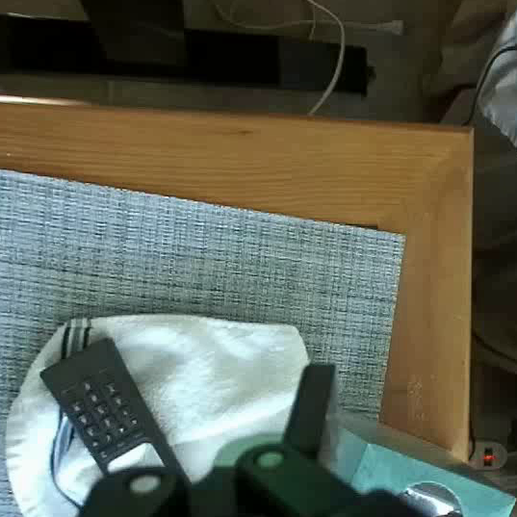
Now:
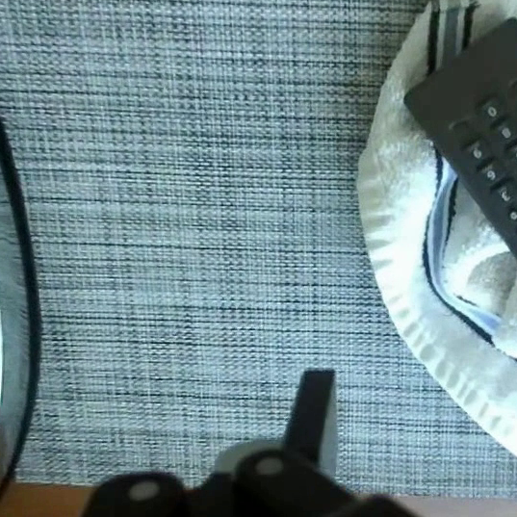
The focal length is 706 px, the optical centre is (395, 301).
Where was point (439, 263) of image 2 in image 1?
[58, 468]
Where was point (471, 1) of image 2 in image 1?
[88, 325]
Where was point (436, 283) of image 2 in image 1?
[56, 480]
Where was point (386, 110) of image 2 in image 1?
[31, 377]
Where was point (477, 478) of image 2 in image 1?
out of view
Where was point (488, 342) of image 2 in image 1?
out of view
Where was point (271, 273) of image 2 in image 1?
out of view
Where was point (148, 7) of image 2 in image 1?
out of view
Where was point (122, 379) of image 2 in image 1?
out of view
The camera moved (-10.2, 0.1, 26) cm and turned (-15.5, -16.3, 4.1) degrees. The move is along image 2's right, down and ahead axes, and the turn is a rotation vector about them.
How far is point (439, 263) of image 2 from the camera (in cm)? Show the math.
Match in image 1: (58, 468)
Lens distortion: small
With the camera's turn undone = (58, 468) rotated by (15.5, 16.3, -4.1) degrees = (292, 282)
Disparity in x = 292 - 439 = -147 px
Pixels from centre = 292 - 395 = -103 px
Depth = (focal length * move right - pixels from centre * move ahead) / disparity = (706 * (-10.2) - (-103) * 26) / (-147) = (-7201.2 - (-2678)) / (-147) = -4523.2 / (-147) = 30.8 cm
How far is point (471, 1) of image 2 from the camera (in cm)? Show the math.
Match in image 1: (88, 325)
Lens distortion: small
With the camera's turn undone = (88, 325) rotated by (15.5, 16.3, -4.1) degrees = (298, 149)
Disparity in x = 298 - 471 = -173 px
Pixels from centre = 298 - 395 = -97 px
Depth = (focal length * move right - pixels from centre * move ahead) / disparity = (706 * (-10.2) - (-97) * 26) / (-173) = (-7201.2 - (-2522)) / (-173) = -4679.2 / (-173) = 27.0 cm
